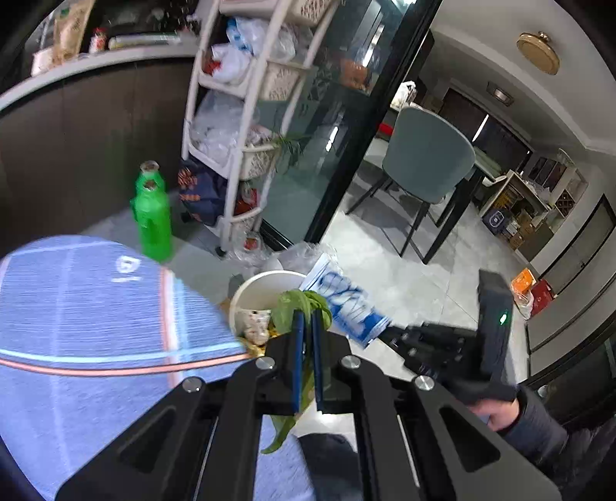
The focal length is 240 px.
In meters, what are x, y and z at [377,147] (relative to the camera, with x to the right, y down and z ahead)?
(1.023, -1.607, 3.123)

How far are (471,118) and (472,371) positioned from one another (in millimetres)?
5869

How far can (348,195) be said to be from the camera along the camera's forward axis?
5.881ft

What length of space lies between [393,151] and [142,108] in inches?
53.59

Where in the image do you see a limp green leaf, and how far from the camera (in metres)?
(303, 304), 0.127 metres

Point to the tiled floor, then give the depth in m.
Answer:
(385, 265), 1.358 m

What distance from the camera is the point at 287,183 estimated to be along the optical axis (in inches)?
36.97

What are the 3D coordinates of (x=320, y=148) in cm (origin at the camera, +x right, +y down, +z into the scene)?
(4.1, -37.7, 77.3)

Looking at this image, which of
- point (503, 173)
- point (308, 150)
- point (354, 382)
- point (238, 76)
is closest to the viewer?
point (354, 382)

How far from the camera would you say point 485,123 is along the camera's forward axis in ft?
11.511

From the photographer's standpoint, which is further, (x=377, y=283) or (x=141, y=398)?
(x=377, y=283)

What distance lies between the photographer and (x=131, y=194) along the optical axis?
89.0 cm

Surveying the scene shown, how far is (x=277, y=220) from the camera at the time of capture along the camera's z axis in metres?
1.082

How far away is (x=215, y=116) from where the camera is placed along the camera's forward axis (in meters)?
0.724

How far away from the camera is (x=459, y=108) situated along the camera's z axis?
12.215 feet

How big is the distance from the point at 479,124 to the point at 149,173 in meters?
5.882

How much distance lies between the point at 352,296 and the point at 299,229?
2.646 ft

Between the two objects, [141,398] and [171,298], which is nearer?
[141,398]

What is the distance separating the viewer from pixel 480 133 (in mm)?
3650
